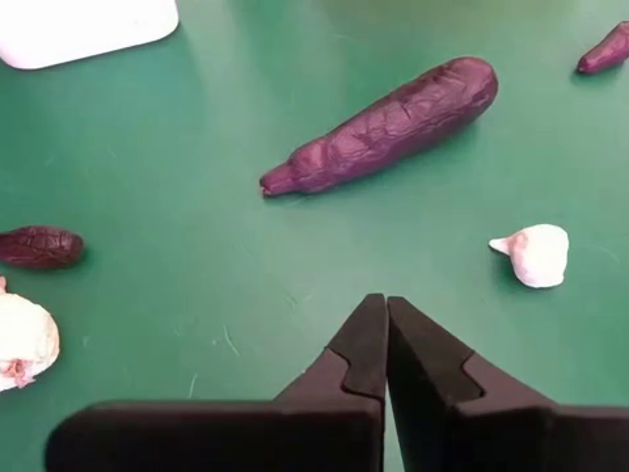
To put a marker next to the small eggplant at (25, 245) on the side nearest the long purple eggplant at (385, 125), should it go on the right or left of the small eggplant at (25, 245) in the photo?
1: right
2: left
1

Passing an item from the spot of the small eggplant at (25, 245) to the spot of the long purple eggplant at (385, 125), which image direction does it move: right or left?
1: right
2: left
1

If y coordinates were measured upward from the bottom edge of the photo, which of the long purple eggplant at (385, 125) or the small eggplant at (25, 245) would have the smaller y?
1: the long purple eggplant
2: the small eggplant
2

